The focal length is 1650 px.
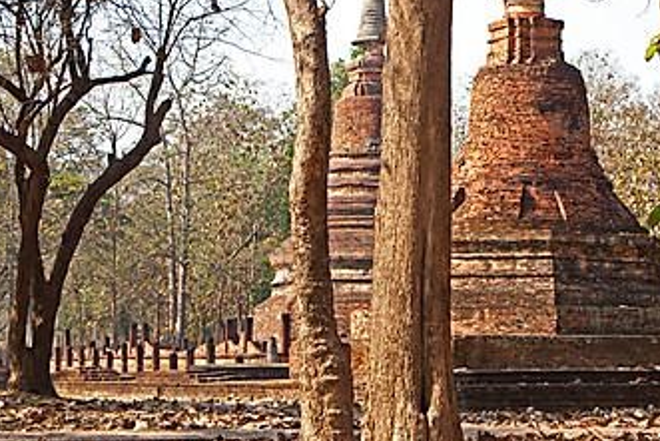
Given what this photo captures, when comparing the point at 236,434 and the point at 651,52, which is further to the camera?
the point at 236,434

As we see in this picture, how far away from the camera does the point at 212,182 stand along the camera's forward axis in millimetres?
53369

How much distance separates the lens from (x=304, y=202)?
8478 mm

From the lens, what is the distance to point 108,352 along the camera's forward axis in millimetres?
43022

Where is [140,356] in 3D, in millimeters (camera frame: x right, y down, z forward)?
(-4398, 3150, 38631)

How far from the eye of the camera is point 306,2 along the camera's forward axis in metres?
8.48

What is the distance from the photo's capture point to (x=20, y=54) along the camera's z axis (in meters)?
22.9

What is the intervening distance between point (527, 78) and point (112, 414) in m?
13.1

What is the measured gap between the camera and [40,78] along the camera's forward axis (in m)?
22.8

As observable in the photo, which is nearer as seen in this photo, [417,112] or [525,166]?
[417,112]

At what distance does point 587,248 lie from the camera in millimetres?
26963

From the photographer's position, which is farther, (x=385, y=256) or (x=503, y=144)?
(x=503, y=144)

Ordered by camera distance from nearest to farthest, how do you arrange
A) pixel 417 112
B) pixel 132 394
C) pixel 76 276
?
pixel 417 112
pixel 132 394
pixel 76 276

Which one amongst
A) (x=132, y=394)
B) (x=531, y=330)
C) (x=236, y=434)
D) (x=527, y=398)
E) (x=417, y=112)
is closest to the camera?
(x=417, y=112)

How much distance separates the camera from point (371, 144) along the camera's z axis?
131ft

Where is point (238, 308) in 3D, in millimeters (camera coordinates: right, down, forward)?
(-3247, 3110, 58728)

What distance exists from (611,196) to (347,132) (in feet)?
42.9

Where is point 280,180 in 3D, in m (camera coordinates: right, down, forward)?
(-1.72, -1.38, 57.17)

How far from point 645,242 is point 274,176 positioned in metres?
30.3

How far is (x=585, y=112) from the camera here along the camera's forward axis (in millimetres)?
28434

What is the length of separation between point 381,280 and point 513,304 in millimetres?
18991

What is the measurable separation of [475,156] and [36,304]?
8.89 m

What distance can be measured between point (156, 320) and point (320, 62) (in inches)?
2135
